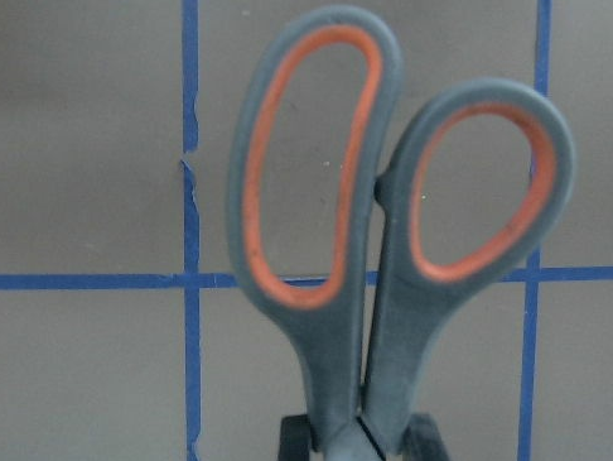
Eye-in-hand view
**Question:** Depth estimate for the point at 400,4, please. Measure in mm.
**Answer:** 393 mm

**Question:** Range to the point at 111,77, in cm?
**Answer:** 37.5 cm

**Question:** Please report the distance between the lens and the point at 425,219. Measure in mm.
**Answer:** 406 mm

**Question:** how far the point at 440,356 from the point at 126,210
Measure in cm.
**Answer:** 23.8 cm

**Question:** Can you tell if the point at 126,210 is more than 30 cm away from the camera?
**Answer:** yes

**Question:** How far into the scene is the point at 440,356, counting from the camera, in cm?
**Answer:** 41.4 cm

